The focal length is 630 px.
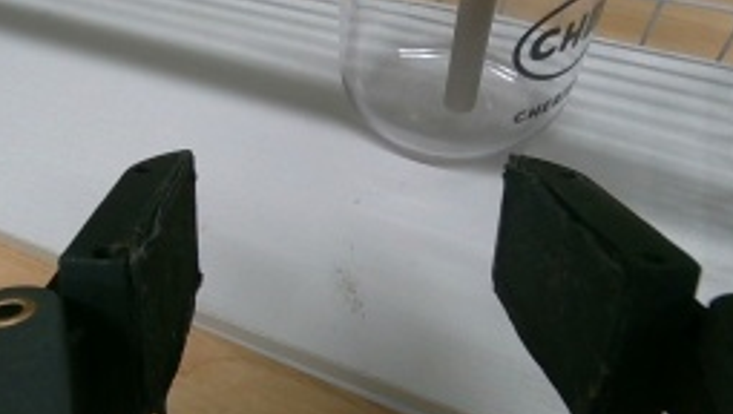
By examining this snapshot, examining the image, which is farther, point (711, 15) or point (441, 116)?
point (711, 15)

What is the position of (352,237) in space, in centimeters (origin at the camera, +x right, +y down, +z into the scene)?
(-0.5, 0.8, 17.8)

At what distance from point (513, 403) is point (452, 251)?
1.69 inches

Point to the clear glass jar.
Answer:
(487, 53)

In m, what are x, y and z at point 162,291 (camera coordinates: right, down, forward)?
(-0.027, 0.011, 0.081)

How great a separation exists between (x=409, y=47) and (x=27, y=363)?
0.125 meters

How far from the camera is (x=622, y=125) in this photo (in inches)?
8.23

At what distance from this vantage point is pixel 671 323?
7.8 cm

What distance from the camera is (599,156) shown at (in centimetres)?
20.0

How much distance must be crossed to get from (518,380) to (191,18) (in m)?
0.178

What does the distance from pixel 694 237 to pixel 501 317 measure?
0.199 feet

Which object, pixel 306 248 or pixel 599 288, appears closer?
pixel 599 288

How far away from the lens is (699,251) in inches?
7.02

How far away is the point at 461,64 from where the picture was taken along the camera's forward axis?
15.8cm

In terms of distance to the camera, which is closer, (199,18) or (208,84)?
(208,84)

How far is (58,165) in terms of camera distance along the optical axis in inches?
7.57

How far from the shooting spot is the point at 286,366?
6.75 inches

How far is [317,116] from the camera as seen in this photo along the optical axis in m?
0.207
